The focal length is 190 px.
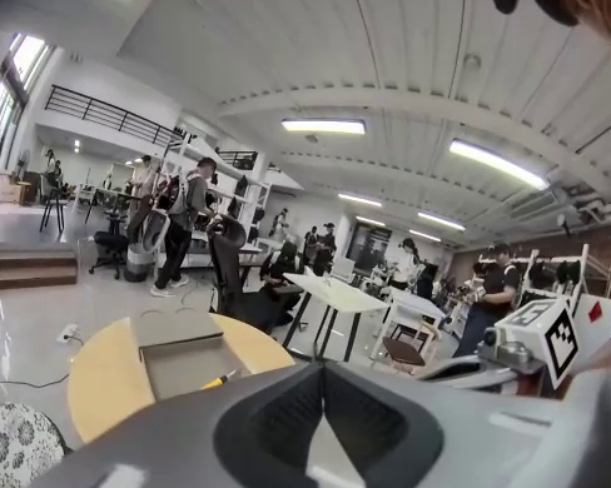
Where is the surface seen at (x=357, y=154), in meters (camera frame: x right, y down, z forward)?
(0.975, -1.743, 3.469)

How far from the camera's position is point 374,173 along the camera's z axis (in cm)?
386.8

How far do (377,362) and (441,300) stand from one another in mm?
4001

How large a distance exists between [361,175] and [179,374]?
4.71 m

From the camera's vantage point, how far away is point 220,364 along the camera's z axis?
15.68 inches

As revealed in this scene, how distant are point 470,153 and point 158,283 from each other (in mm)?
3909

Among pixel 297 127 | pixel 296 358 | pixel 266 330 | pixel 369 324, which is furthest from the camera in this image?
pixel 369 324

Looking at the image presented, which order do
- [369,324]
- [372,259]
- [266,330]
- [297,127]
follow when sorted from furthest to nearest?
[372,259]
[369,324]
[297,127]
[266,330]

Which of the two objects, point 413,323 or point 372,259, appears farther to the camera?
point 372,259

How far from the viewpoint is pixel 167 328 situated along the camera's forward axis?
16.61 inches

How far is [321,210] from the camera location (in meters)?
5.21

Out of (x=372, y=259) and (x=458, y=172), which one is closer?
(x=458, y=172)

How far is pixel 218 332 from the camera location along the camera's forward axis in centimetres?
49.7

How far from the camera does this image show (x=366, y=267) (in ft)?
16.93

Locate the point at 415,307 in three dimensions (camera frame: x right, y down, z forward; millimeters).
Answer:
(1163, 646, 1743)

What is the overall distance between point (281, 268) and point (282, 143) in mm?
3128

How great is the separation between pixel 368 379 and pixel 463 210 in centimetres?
523.1

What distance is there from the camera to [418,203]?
454.3cm

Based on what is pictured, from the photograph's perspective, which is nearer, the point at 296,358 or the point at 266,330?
the point at 266,330

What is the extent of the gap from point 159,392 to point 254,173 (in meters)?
4.52

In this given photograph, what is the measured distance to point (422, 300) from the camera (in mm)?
2141

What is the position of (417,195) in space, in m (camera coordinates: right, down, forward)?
(2.667, -1.227, 4.146)

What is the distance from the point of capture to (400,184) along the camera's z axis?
3976mm
